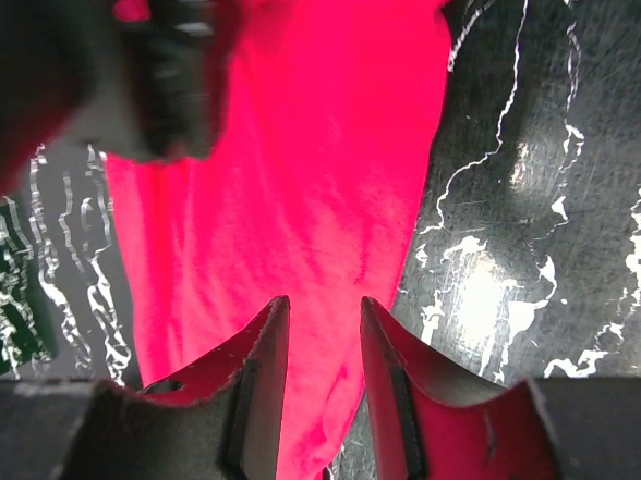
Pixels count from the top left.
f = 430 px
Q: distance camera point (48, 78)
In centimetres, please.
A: 10.5cm
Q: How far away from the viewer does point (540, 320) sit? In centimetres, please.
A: 22.7cm
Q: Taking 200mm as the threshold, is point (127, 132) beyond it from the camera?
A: no
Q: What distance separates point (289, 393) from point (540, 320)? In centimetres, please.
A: 16.9cm
